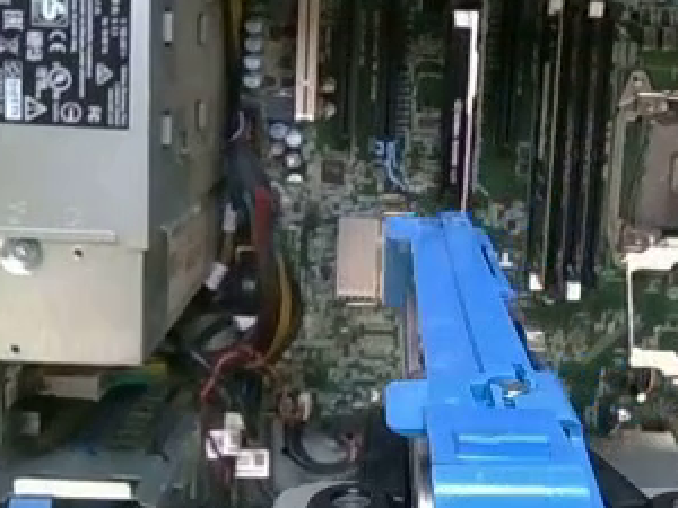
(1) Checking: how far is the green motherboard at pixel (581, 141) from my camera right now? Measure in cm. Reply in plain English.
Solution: Along the camera's viewing axis, the green motherboard at pixel (581, 141) is 45.5 cm out.
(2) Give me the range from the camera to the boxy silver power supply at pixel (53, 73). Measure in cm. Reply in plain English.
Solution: The distance from the camera to the boxy silver power supply at pixel (53, 73) comes out to 31.5 cm.
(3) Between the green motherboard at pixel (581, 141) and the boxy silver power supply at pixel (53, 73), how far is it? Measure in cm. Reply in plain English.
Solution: The 3D distance between the boxy silver power supply at pixel (53, 73) and the green motherboard at pixel (581, 141) comes to 26.5 cm.
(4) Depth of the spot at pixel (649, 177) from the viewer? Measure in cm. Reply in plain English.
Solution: The estimated depth of the spot at pixel (649, 177) from the camera is 45.9 cm.
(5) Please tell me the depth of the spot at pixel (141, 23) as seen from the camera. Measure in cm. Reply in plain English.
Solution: The z-distance from the camera to the spot at pixel (141, 23) is 31.0 cm.
